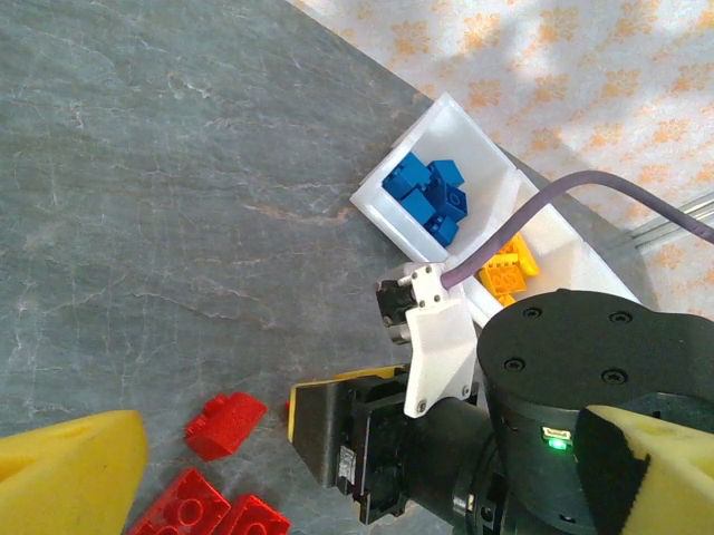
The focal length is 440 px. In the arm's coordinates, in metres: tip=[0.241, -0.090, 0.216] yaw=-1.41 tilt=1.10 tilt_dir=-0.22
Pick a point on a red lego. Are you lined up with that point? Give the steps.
Red lego: at (216, 434)
Spot straight below the gripper: (141, 486)
Offset right in the image ≈ 0.024 m
Offset up in the image ≈ 0.024 m
Image right, in the arm's axes = (cos(yaw), sin(yaw)) = (cos(-1.41), sin(-1.41)) = (0.160, -0.987)
Image up, in the arm's axes = (-sin(yaw), cos(yaw)) = (0.987, 0.160)
Move = offset right × image right + offset up × image up = 0.024 × (0.160, -0.987) + 0.024 × (0.987, 0.160) = (0.028, -0.020) m
Target = tip + move = (0.241, -0.090) + (0.028, -0.020) = (0.269, -0.110) m
Distance to move = √(0.028² + (-0.020)²) = 0.034 m
Lined up (within 0.02 m)? 0.034 ≥ 0.02, so no
